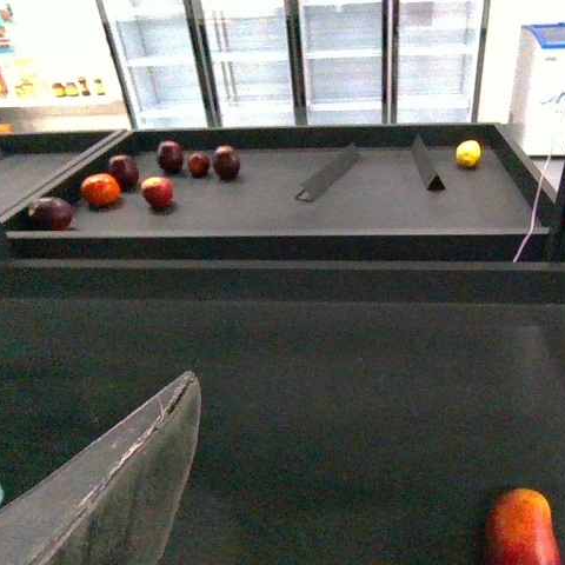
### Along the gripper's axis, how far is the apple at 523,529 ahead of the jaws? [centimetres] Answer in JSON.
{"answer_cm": 18.0}

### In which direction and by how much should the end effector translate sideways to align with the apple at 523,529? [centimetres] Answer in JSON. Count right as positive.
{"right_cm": 14.5}

